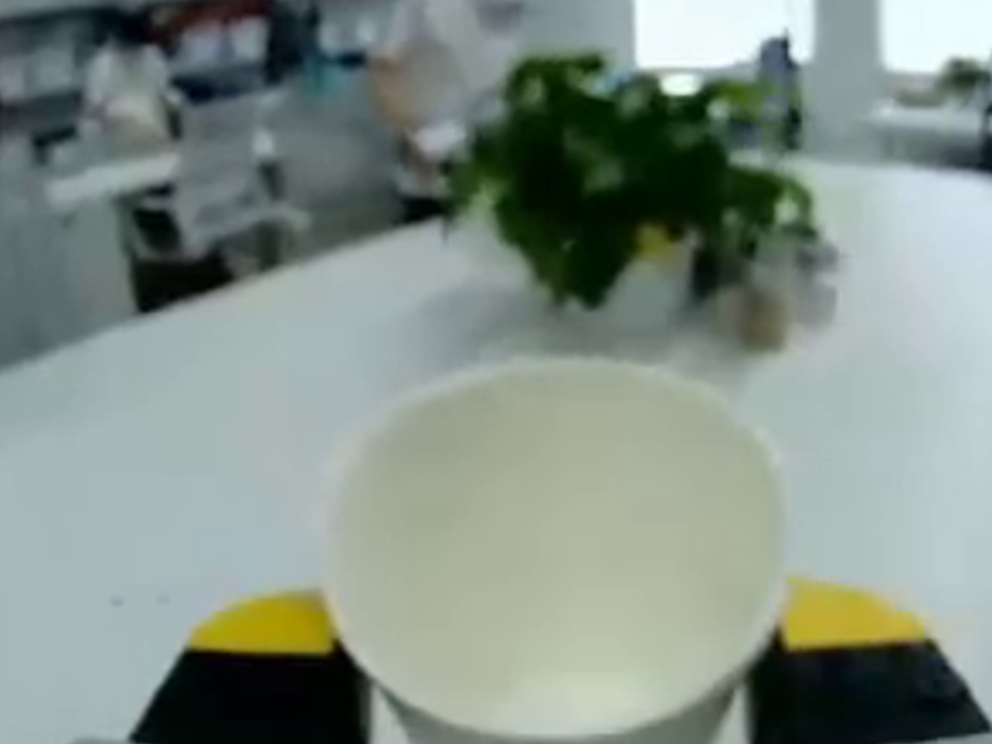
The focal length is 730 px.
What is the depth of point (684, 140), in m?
0.669
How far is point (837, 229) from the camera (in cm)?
118.9
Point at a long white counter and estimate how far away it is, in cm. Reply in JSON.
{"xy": [56, 531], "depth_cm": 47.0}
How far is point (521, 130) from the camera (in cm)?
69.6
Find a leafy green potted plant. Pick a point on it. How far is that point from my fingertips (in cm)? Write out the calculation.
Where the fingertips would meet: pixel (520, 558), depth ≈ 12.4 cm
Leafy green potted plant: pixel (626, 181), depth ≈ 67.5 cm
Ahead = object depth − fingertip depth = 67.5 − 12.4 = 55.1 cm
Right of the fingertips ≈ 9.0 cm
Down from the fingertips ≈ -14.2 cm
Total distance = √(ahead² + right² + down²) = √(55.1² + 9.0² + (-14.2)²) = 57.6 cm
